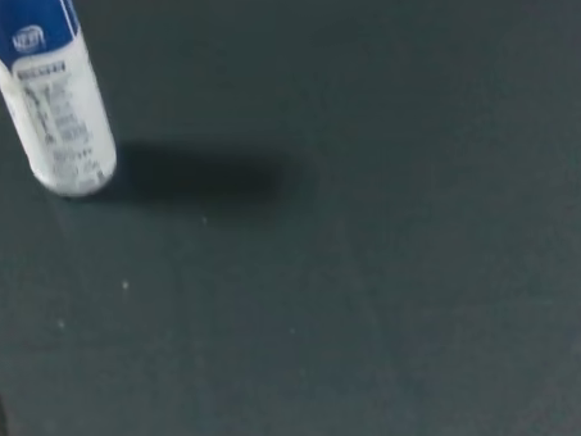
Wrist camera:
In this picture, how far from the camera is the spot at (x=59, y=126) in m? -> 0.417 m
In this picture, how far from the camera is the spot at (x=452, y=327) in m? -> 0.410 m
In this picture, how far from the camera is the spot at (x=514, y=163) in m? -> 0.481 m
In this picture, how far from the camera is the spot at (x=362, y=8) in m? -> 0.580 m
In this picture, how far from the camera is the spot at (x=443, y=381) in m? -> 0.391 m
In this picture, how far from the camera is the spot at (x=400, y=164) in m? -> 0.482 m
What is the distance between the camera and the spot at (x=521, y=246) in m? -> 0.442 m
